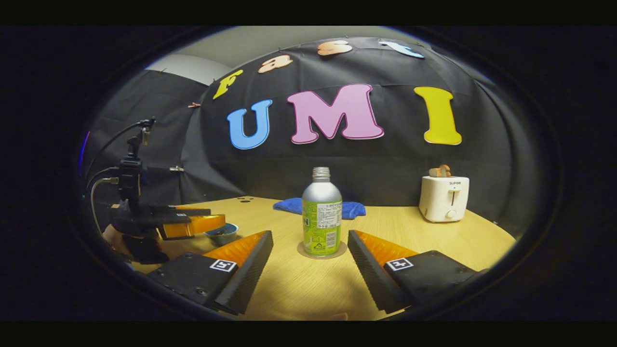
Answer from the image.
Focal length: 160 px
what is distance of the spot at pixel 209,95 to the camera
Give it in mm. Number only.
781
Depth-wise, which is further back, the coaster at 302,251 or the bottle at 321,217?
coaster
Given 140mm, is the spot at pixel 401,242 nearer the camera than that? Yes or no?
No
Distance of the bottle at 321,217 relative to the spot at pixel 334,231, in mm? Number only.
39
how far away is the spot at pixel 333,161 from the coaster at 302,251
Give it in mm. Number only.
411
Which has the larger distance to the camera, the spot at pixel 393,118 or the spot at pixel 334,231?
spot at pixel 393,118
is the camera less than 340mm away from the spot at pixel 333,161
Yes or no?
No
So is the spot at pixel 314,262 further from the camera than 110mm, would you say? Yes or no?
Yes
